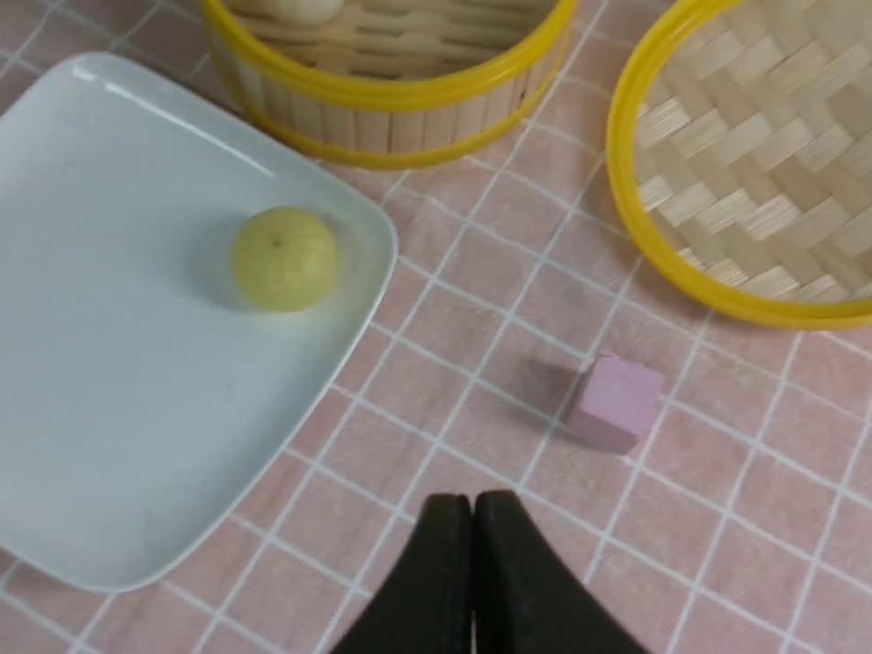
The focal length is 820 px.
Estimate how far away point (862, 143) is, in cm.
47.3
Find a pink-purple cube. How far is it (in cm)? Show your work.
Pixel: (617, 402)
Opposite edges: (600, 448), (633, 363)
Size in the image = √((633 - 600)² + (448 - 363)²) = 91 px
Real size ≈ 4.7 cm
Distance = focal length × real size / size in the image = 820 × 4.7 / 91 = 42.4 cm
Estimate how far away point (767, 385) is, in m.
0.45
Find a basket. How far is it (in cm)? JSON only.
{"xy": [386, 89], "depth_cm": 43.2}
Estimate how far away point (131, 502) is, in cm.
39.6
